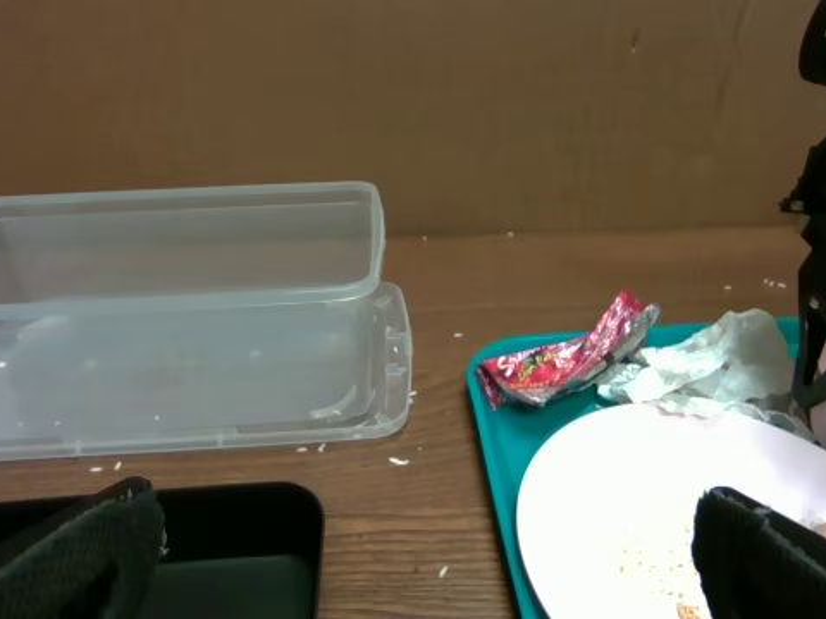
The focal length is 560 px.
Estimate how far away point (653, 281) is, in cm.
52.2
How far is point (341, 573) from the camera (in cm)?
26.8
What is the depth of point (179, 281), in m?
0.46
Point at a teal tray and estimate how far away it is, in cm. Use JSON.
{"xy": [515, 427], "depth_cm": 34.8}
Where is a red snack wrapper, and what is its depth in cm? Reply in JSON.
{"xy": [529, 377], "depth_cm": 36.5}
